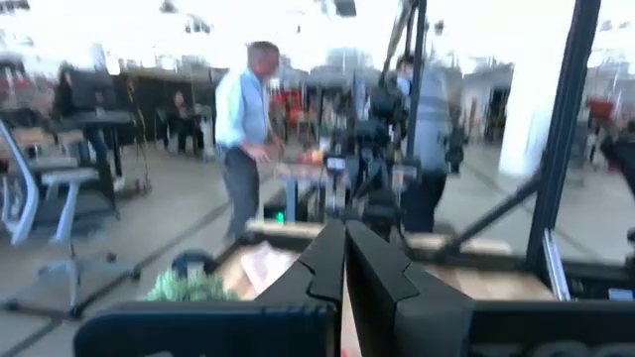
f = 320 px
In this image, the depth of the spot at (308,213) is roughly 2257 mm.
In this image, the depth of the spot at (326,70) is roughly 4547 mm.
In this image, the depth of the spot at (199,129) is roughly 4904 mm.
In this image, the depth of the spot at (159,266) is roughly 2177 mm.
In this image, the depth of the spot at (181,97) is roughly 4748 mm.
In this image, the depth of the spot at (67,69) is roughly 2977 mm.
